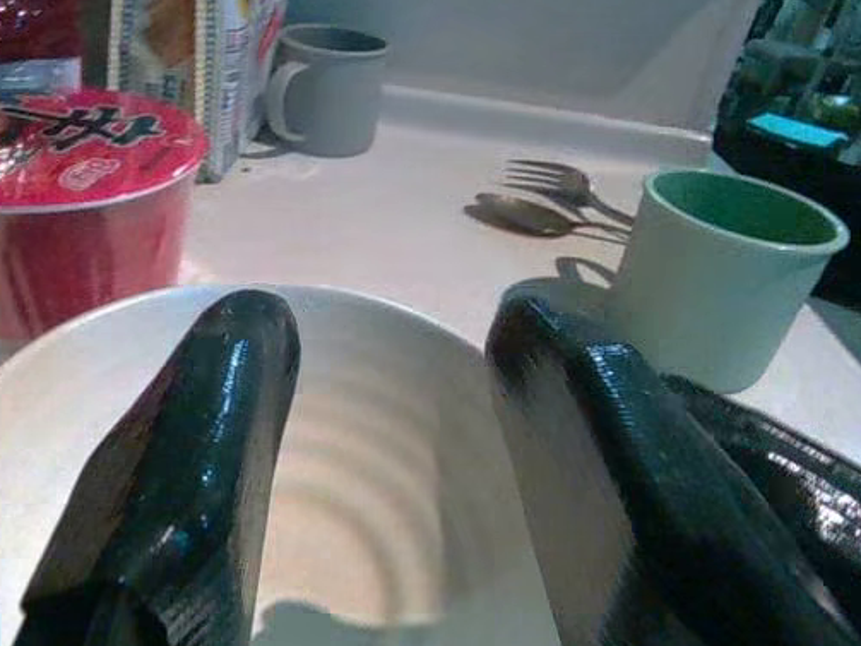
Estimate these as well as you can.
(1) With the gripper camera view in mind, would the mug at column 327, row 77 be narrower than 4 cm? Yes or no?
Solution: No
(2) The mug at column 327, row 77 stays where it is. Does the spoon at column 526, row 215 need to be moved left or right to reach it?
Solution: Left
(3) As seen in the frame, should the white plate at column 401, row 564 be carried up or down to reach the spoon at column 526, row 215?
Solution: Up
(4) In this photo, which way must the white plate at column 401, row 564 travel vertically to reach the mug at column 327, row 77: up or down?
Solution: Up
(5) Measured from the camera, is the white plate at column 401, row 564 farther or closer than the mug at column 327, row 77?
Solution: Closer
